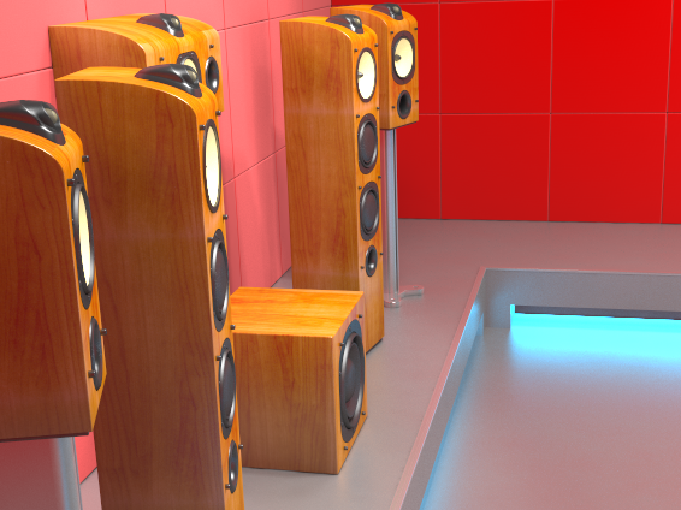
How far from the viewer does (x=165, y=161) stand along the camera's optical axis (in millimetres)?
1755

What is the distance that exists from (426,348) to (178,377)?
167 cm

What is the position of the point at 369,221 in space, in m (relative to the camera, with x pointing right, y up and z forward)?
(0.09, 0.10, 3.30)

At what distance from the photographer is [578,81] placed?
4782 millimetres

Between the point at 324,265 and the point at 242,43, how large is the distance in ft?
2.99

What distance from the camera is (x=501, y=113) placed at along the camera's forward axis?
4.90 metres

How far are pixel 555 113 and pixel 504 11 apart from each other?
1.67 ft

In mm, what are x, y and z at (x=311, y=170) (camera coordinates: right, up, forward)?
(-90, 257, 3239)

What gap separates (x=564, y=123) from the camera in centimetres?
484

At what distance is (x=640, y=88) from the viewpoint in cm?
473

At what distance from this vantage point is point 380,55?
143 inches

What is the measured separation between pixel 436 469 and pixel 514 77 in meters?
2.27

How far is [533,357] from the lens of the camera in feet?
13.1

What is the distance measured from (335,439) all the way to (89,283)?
4.15ft

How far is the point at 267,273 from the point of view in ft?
13.4

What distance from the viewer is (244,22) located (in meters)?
3.73

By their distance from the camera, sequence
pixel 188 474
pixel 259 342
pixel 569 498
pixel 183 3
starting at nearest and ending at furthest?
1. pixel 188 474
2. pixel 259 342
3. pixel 569 498
4. pixel 183 3

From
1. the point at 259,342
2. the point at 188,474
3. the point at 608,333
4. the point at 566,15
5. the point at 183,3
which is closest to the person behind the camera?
the point at 188,474

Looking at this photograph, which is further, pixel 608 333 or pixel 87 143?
pixel 608 333

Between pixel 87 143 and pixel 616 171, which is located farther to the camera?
pixel 616 171

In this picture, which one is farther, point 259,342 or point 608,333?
point 608,333

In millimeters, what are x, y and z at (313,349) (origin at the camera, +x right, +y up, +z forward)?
(-64, -224, 2524)

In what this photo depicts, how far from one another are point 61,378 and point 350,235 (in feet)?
6.43
